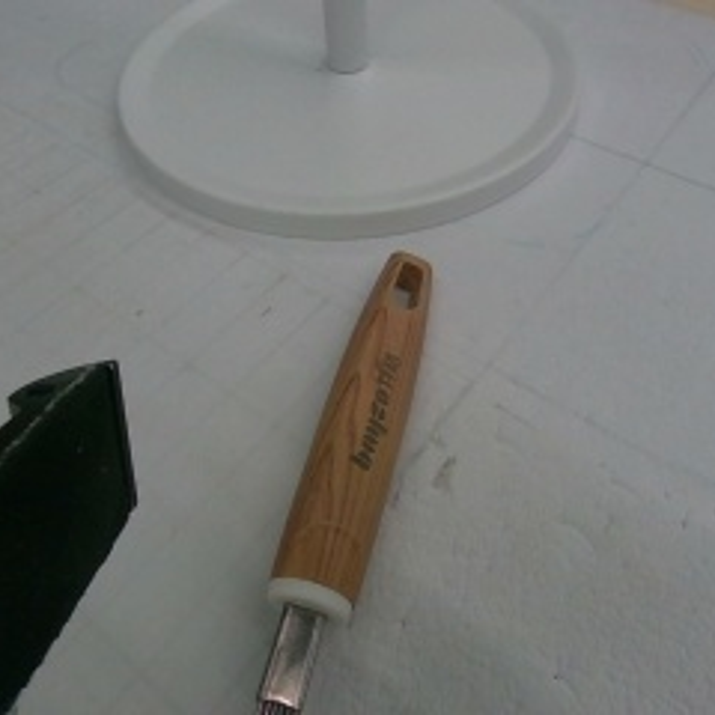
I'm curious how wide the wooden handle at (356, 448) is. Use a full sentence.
Measured across, the wooden handle at (356, 448) comes to 22 millimetres.
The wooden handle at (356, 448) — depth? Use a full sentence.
The depth of the wooden handle at (356, 448) is 165 millimetres.
